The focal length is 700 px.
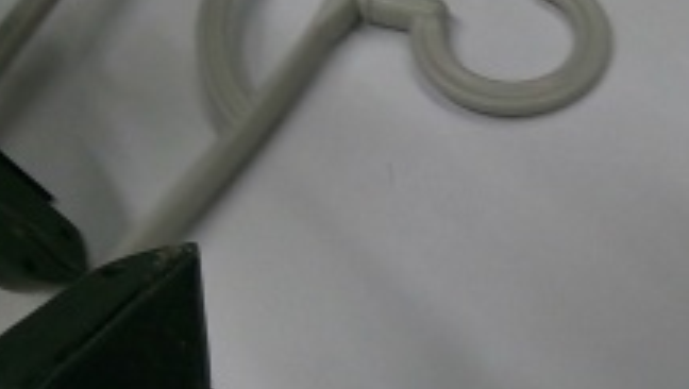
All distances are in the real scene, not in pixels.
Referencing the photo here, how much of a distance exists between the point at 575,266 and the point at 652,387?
0.037 metres

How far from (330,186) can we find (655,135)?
0.323 ft

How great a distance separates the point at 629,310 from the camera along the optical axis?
169 mm

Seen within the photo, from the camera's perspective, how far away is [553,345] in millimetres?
169

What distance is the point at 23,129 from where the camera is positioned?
9.76 inches

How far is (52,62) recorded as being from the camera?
0.262 metres

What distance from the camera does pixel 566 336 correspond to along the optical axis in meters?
0.170

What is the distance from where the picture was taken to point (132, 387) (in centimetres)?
7.8

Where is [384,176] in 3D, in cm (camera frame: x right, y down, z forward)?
(1.3, -0.5, 20.8)

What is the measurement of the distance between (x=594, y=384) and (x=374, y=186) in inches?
3.32

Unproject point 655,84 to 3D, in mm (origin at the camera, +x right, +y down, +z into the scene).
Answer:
(98, -35, 206)

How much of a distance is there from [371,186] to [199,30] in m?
0.092

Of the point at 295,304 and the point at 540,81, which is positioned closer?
the point at 295,304

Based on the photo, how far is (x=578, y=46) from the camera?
0.718 ft

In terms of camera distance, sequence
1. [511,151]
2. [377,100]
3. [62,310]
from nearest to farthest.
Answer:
[62,310] < [511,151] < [377,100]

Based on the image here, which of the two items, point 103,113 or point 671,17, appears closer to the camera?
point 671,17

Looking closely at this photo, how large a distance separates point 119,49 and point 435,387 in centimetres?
16.5

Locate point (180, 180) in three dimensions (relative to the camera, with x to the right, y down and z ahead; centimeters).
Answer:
(-4.8, -0.4, 22.2)

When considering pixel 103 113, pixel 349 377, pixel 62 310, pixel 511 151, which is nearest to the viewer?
pixel 62 310

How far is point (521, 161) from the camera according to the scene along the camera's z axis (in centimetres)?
20.1

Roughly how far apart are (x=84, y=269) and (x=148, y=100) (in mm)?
68

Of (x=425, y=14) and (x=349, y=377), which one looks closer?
(x=349, y=377)

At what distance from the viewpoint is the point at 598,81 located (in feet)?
0.691
